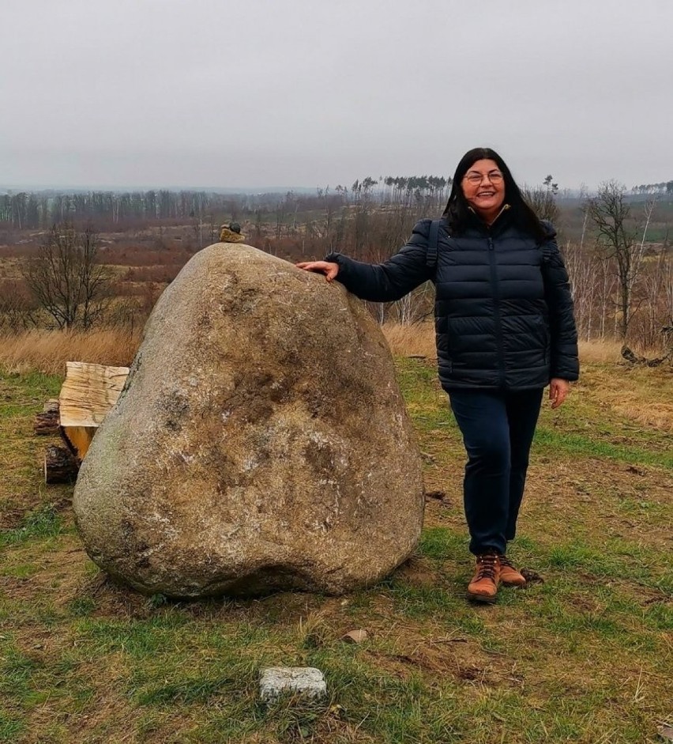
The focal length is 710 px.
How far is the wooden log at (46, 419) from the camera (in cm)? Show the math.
Edges: (49, 399), (49, 435)
Physical size across the view ~ 36.0 cm
Size in the image = 435 - 399 = 36 px
Distance = focal length * physical size / size in the image = 710 * 36.0 / 36 = 710.0 cm
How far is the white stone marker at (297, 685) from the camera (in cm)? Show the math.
Edges: (258, 686), (326, 681)
Physical size across the view ~ 24.1 cm
Size in the image = sqrt((326 - 258)**2 + (686 - 681)**2) = 68 px
Distance = focal length * physical size / size in the image = 710 * 24.1 / 68 = 251.6 cm
